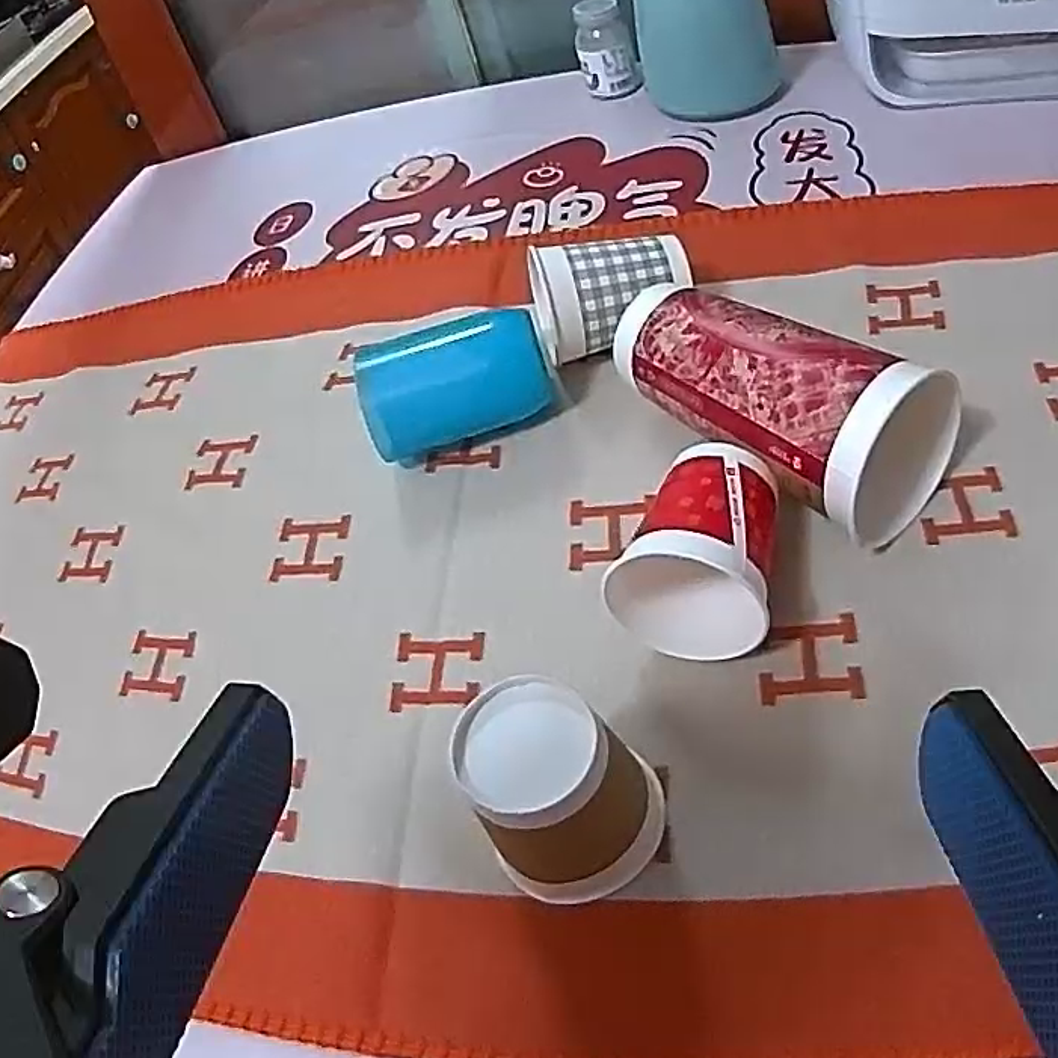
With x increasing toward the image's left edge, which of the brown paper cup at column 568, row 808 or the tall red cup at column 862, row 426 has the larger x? The brown paper cup
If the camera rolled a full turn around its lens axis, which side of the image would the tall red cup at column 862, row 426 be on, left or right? Right
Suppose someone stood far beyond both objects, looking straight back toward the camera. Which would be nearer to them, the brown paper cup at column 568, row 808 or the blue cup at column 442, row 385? The blue cup
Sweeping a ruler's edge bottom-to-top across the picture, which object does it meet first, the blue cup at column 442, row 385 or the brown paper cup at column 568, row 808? The brown paper cup
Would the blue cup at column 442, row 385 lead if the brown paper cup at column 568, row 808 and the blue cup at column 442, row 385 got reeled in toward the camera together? No
